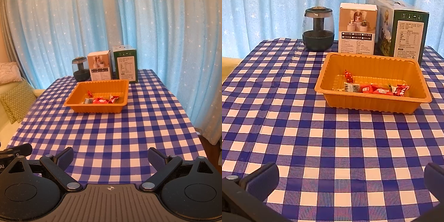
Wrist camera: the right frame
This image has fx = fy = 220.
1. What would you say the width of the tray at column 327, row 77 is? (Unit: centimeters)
About 27.8 cm.
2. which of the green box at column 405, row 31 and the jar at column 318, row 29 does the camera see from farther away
The jar.
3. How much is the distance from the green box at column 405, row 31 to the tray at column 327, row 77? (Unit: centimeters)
About 32.0 cm.
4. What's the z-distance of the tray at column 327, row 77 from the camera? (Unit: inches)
About 23.3 in.
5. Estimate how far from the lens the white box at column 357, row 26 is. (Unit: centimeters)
About 76.6 cm.
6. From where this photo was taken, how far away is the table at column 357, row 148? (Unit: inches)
About 17.8 in.
